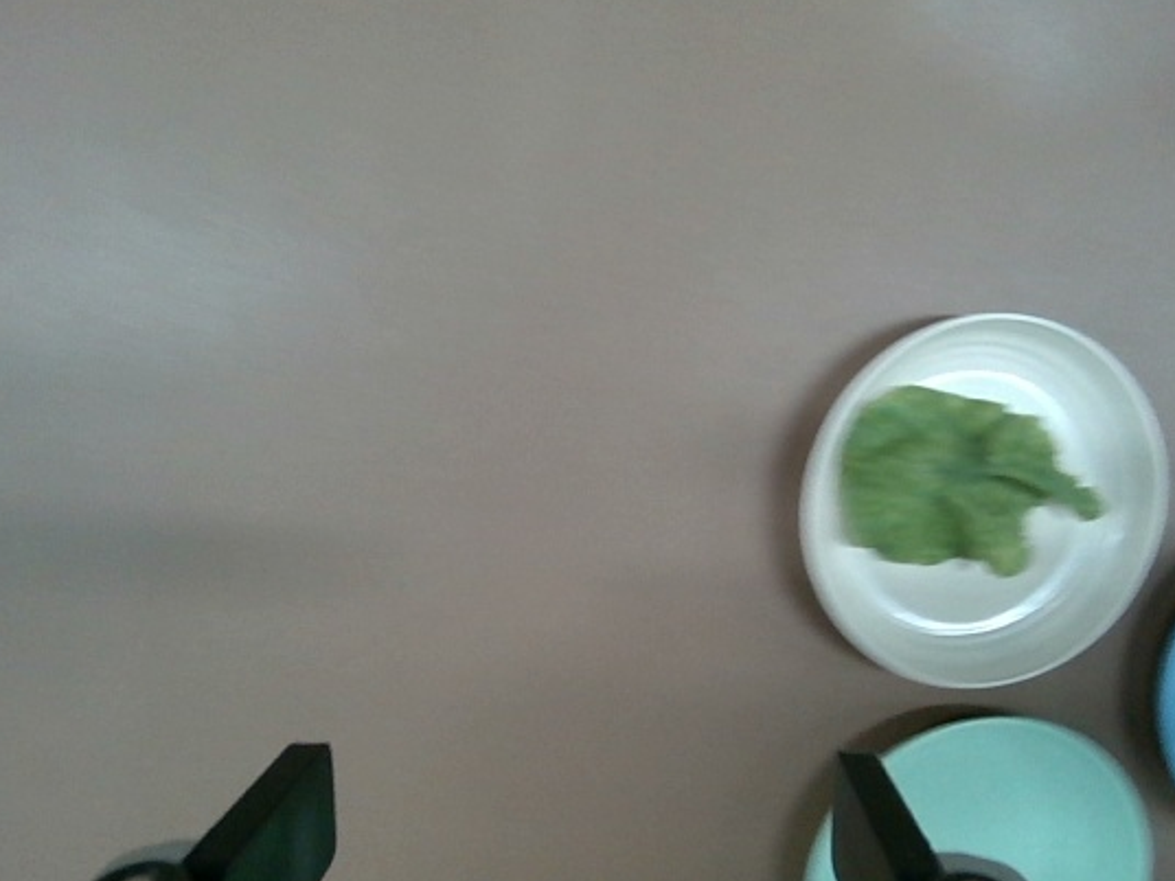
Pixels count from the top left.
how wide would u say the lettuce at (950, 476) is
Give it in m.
Around 0.085 metres across.

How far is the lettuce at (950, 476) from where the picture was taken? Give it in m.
Looks like 0.442 metres.

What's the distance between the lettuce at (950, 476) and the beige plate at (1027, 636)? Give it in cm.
That's roughly 10.2 centimetres.

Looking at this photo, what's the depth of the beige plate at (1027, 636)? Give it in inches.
Approximately 18.2 inches.

